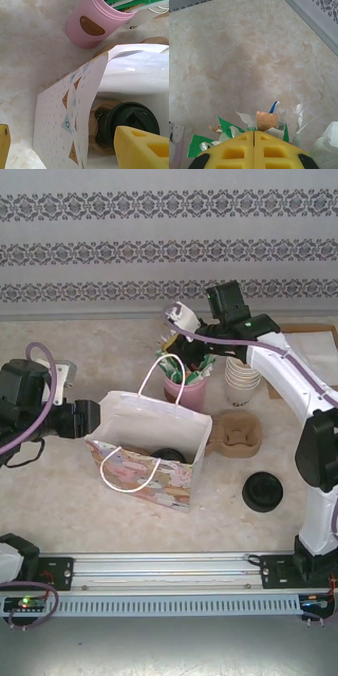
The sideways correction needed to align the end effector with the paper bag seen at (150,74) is 11 centimeters to the right.
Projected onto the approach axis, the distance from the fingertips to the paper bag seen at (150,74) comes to 12 centimeters.
